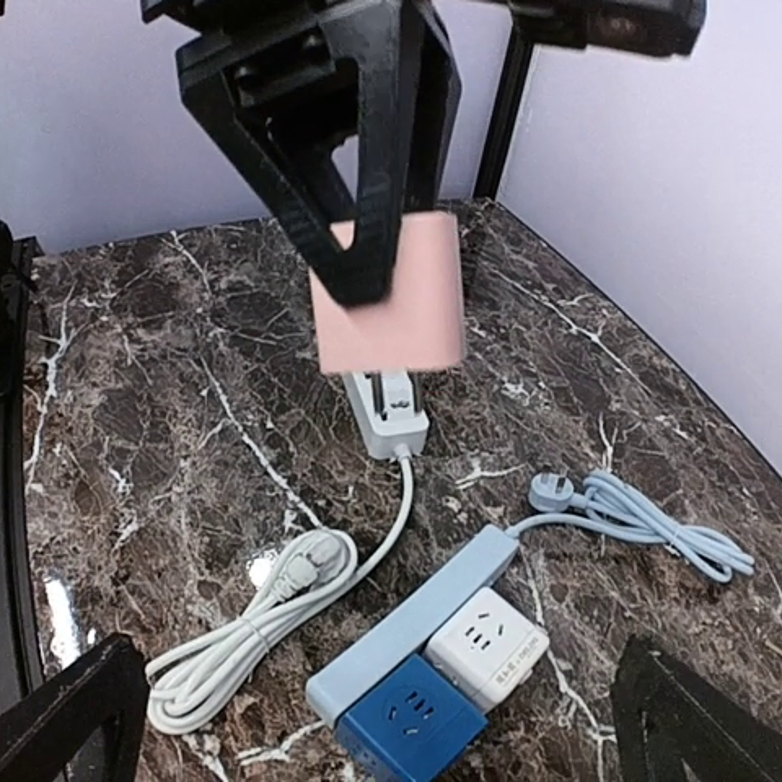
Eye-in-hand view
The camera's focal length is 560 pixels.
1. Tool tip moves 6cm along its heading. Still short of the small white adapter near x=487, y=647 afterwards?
yes
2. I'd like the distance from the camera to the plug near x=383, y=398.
about 47.6cm
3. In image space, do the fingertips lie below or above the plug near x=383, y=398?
below
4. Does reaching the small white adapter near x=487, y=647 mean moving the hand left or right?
right
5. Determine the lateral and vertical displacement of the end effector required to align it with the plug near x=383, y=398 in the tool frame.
right 0.1cm / down 12.2cm
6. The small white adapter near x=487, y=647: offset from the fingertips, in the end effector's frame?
right 6.2cm / down 17.7cm / forward 14.5cm
